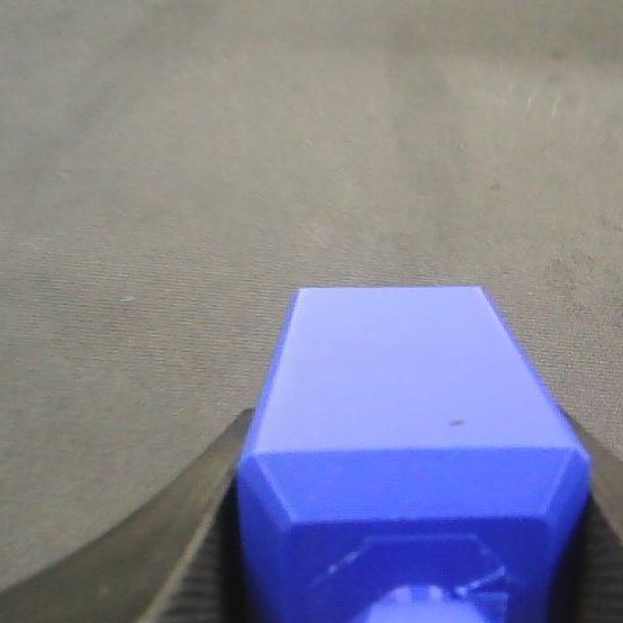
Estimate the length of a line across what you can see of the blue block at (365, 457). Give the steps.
Physical span ~ 4.7 cm
Opposite edges: (242, 457), (587, 457)
Apparent span = 587 - 242 = 345 px
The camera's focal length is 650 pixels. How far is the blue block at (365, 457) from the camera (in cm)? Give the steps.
Distance = focal length * physical span / apparent span = 650 * 4.7 / 345 = 8.9 cm
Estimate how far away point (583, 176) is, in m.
0.48
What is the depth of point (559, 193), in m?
0.47
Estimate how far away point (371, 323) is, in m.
0.13
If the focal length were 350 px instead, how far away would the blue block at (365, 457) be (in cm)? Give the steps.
Distance = focal length * physical span / apparent span = 350 * 4.7 / 345 = 4.8 cm
